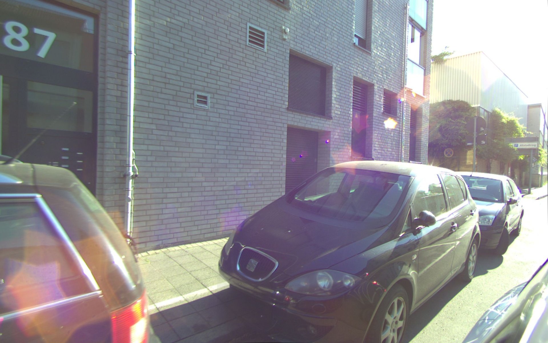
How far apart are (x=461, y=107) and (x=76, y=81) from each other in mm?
22035

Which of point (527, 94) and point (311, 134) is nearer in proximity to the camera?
point (311, 134)

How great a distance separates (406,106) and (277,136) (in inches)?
250

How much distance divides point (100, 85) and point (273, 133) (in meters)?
3.20

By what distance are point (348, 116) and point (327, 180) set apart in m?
4.87

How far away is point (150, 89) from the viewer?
438cm

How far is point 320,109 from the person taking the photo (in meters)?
7.34

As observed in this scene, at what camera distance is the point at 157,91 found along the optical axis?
445 cm

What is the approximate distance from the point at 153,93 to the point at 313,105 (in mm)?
4015

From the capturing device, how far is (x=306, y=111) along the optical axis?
22.8ft

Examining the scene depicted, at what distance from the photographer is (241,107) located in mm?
5454

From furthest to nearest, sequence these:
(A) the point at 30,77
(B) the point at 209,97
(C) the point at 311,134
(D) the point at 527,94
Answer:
(D) the point at 527,94 > (C) the point at 311,134 > (B) the point at 209,97 > (A) the point at 30,77

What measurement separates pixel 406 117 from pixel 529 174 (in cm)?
3087

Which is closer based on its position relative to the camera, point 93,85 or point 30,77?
point 30,77

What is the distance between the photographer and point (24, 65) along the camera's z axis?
354 cm

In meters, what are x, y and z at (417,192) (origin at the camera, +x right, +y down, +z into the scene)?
(1.46, 0.23, 2.81)

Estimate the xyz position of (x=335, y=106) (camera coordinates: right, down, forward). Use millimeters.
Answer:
(1699, -1545, 7425)

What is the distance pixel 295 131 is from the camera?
710 cm

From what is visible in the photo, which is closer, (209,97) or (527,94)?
(209,97)

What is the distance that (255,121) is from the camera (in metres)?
5.71

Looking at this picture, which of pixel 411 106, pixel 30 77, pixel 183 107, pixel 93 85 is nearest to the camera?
pixel 30 77

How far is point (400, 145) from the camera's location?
32.5 ft

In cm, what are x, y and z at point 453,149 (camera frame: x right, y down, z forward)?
(1249, -119, 1933)
